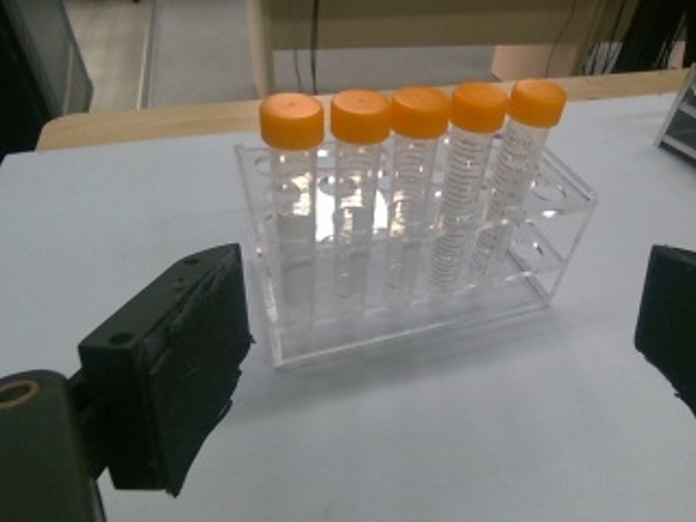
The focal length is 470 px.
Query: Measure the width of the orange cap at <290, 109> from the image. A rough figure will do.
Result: 2 cm.
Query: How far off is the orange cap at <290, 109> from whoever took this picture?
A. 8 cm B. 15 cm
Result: B
